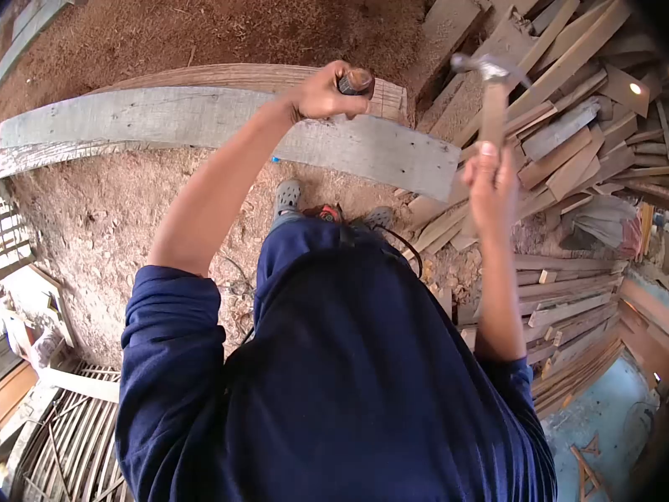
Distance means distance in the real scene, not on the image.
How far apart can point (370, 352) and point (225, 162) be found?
0.255 meters

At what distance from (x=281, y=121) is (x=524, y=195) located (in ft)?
4.376

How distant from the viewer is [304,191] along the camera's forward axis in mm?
1283

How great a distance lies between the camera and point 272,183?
1.228 metres

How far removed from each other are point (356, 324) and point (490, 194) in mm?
213

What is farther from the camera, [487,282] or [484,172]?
[487,282]

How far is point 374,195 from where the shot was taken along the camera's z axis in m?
1.344

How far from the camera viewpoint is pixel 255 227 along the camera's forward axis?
1.349m

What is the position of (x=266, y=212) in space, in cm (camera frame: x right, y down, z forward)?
(-35.8, -20.6, 132.2)

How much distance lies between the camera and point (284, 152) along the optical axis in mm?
407

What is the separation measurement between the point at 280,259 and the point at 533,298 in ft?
7.588

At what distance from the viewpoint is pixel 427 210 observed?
53.85 inches

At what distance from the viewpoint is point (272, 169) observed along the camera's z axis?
119.2 centimetres

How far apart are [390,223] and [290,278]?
110.1 centimetres

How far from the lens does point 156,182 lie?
1.141m

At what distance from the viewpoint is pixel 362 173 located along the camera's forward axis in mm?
428

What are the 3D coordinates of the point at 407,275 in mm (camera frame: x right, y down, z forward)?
(102, 34, 350)

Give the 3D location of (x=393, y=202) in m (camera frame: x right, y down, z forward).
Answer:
(0.324, -0.262, 1.365)

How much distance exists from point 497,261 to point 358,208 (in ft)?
3.641
